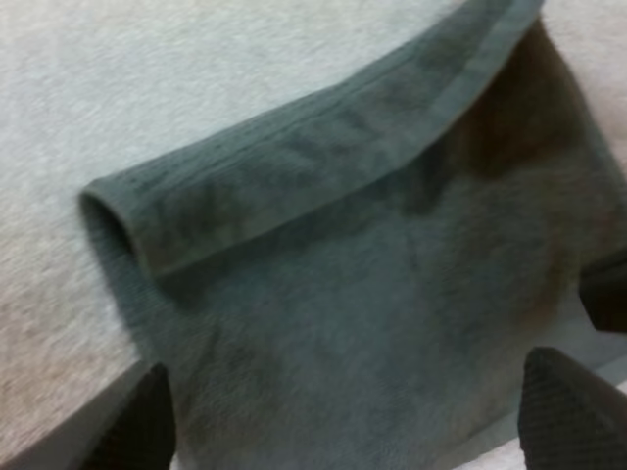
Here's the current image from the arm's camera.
Judging by eye, the rolled-over hem at pixel (295, 166) is 32.3 cm from the camera.
The depth at the surface at (353, 130) is 33.6 cm.
The surface at (497, 88) is farther from the camera than the surface at (427, 450) by 5.4 cm.
Measured in 3D, the distance from the surface at (427, 450) to the rolled-over hem at pixel (295, 166) is 16.4 cm.
In this image, the depth of the surface at (45, 319) is roughly 28.0 cm.
The distance from the camera to the surface at (565, 248) comes out to 34.8 cm.
In this image, the depth of the surface at (464, 429) is roughly 31.4 cm.
